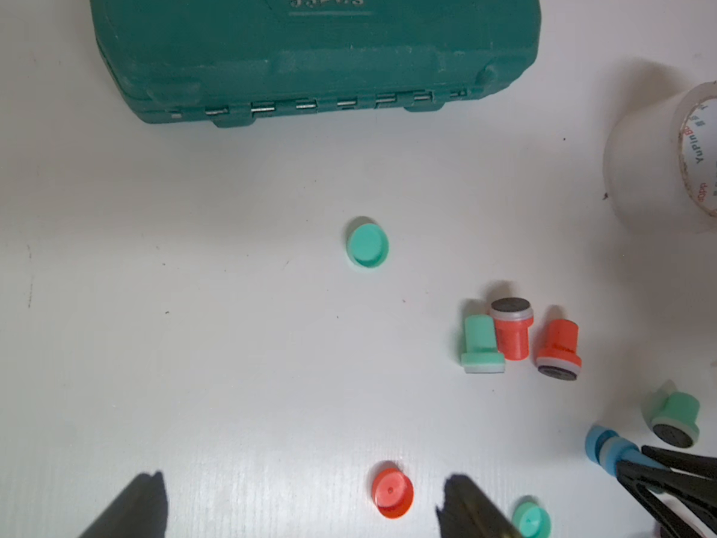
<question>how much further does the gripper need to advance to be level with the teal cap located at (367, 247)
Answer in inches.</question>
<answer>7 in</answer>
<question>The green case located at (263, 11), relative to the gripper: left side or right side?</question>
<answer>left</answer>
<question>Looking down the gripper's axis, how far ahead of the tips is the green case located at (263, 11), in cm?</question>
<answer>16 cm</answer>
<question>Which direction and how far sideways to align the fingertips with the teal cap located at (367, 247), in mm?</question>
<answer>41 mm right</answer>
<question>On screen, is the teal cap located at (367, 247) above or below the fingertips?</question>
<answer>above</answer>
